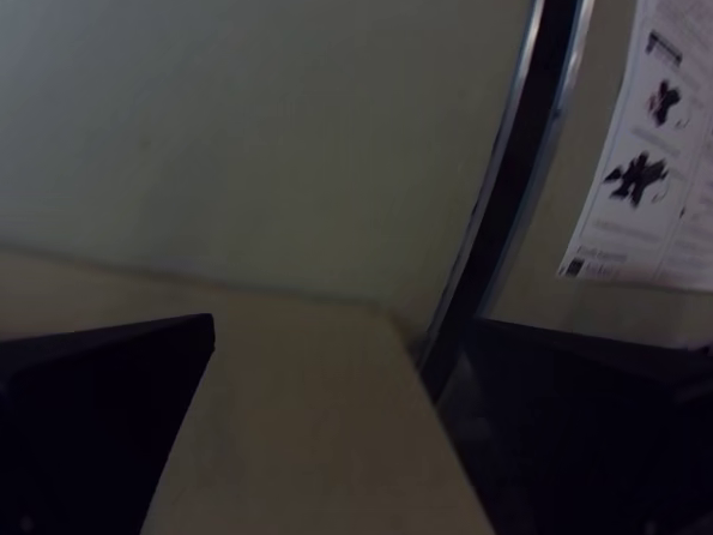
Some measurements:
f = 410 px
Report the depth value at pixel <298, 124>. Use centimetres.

49.8 centimetres

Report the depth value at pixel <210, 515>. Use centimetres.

27.6 centimetres

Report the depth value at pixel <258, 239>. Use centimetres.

56.1 centimetres

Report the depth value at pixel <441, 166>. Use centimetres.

57.0 centimetres

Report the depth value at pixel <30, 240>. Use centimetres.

47.7 centimetres

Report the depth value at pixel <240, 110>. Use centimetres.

47.3 centimetres

